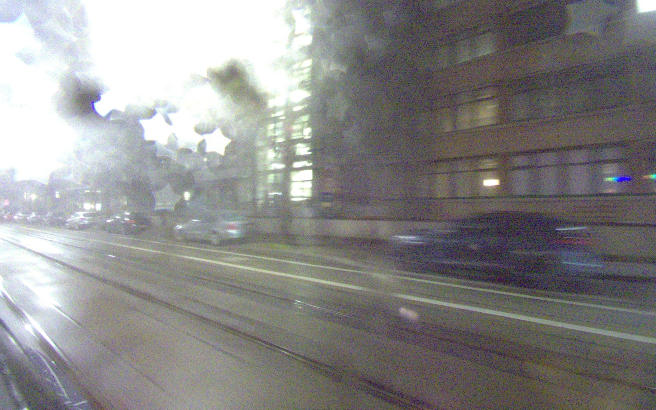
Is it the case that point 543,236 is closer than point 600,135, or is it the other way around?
point 543,236

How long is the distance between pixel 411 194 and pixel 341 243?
6.64 m

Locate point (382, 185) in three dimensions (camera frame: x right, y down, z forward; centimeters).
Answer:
(346, -105, 1968)

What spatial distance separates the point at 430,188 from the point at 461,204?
209cm

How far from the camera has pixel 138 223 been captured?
22.0m

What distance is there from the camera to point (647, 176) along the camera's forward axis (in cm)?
1586

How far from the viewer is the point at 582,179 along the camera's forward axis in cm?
1782

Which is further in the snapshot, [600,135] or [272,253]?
[600,135]

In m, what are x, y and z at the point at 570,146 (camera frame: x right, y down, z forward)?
(12.91, -2.88, 17.76)

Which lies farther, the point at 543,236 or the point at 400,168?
the point at 400,168

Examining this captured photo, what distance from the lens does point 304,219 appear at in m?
18.3

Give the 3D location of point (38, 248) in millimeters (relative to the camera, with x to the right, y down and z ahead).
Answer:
(-12072, 1845, 14443)

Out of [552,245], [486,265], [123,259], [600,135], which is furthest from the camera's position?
[600,135]

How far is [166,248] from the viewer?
14.7m

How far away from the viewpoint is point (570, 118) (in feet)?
58.1

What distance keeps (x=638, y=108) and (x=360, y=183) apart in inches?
587

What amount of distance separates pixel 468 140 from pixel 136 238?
20.7 meters

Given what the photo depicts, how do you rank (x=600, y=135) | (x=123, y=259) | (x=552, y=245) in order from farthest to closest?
1. (x=600, y=135)
2. (x=123, y=259)
3. (x=552, y=245)

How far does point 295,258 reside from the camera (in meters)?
11.2

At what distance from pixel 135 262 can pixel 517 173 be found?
19.7 metres

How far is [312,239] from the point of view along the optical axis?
1720cm

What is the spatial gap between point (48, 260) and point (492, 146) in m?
21.6

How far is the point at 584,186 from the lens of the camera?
17.8 m
